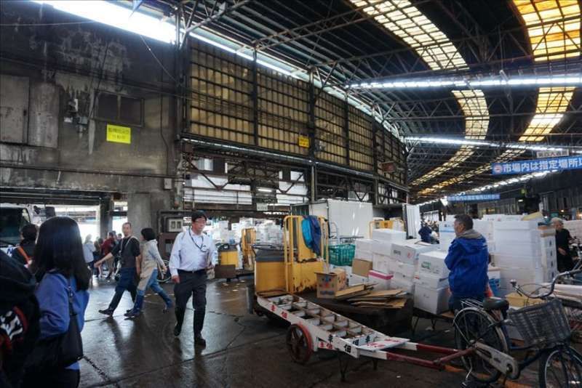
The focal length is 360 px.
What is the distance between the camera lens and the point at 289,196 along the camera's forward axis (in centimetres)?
1805

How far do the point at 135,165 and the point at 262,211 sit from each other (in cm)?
607

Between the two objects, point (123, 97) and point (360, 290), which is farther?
point (123, 97)

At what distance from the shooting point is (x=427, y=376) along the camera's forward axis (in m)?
4.18

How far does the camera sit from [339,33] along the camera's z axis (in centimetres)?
1512

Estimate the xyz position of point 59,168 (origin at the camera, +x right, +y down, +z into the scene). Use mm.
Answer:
(-7206, -781, 11086)

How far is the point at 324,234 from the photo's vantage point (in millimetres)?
7852

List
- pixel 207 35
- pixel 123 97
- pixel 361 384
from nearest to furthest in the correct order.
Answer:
pixel 361 384 < pixel 123 97 < pixel 207 35

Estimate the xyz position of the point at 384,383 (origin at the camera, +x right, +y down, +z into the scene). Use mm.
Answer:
(1048, 2125, 3996)

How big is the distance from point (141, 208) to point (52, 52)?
5651 millimetres

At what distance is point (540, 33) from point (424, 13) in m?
4.14

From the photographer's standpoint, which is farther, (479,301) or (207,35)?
(207,35)

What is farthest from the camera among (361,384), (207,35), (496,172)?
(496,172)

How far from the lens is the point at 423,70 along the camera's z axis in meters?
16.2

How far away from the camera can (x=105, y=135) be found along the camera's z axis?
39.8 feet

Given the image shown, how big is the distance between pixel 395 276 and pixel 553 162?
16.5 m

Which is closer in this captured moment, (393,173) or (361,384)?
(361,384)

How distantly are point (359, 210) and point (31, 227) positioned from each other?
1288cm

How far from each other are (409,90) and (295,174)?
8.45m

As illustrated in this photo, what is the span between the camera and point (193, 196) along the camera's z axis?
14328 mm

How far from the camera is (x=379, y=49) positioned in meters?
16.4

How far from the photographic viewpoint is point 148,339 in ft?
18.8

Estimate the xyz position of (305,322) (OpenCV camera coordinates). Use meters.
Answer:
(0.18, 1.66, 4.57)
